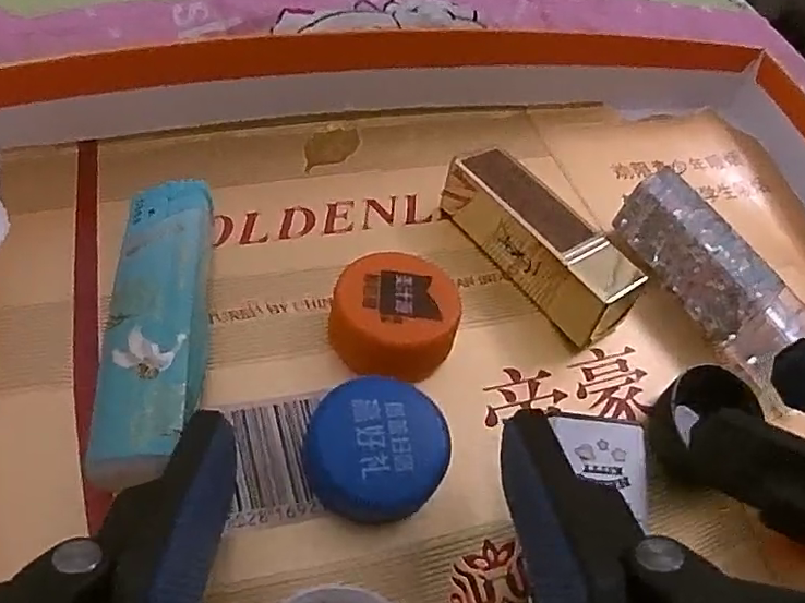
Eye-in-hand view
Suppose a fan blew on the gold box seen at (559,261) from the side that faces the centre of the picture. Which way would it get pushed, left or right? right
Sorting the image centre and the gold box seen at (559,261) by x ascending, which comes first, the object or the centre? the centre
